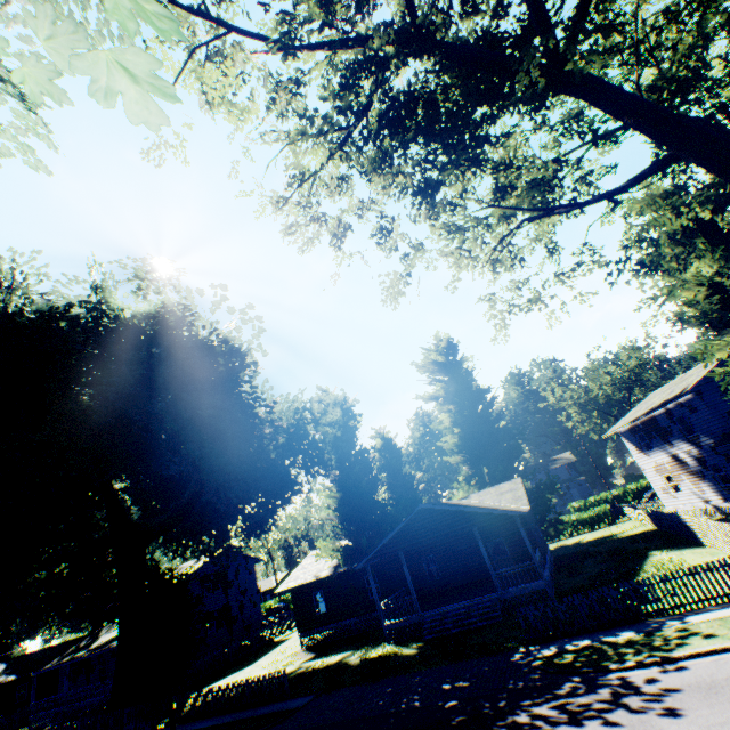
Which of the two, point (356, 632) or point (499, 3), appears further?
point (356, 632)

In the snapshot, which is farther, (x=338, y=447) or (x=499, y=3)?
(x=338, y=447)

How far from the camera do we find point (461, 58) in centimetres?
574

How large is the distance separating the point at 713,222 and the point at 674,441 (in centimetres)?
1938

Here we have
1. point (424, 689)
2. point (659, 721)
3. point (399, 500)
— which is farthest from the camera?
point (399, 500)

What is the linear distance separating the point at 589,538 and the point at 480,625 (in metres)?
22.4

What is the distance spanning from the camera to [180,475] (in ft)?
97.1

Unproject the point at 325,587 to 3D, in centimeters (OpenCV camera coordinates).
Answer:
(-320, 1812, 2966)

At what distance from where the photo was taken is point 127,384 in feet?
77.4

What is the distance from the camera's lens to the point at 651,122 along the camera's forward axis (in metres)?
4.64

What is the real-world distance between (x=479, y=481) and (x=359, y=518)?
41.9ft

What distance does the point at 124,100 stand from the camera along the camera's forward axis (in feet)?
7.65

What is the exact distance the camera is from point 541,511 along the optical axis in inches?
1348

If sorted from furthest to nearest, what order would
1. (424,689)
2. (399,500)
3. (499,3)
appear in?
1. (399,500)
2. (424,689)
3. (499,3)

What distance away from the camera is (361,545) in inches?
1172

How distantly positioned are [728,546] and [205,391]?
29.2 meters

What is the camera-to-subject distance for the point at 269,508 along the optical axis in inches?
1319

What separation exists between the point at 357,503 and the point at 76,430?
20.8 metres

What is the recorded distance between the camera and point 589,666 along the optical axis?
11.3 meters

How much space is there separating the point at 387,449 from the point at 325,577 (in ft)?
54.3

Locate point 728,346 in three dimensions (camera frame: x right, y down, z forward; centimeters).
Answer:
(1486, -77, 1493)

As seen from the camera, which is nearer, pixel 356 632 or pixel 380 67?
pixel 380 67

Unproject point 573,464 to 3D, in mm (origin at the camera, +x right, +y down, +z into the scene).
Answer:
(41455, 19875, 72688)
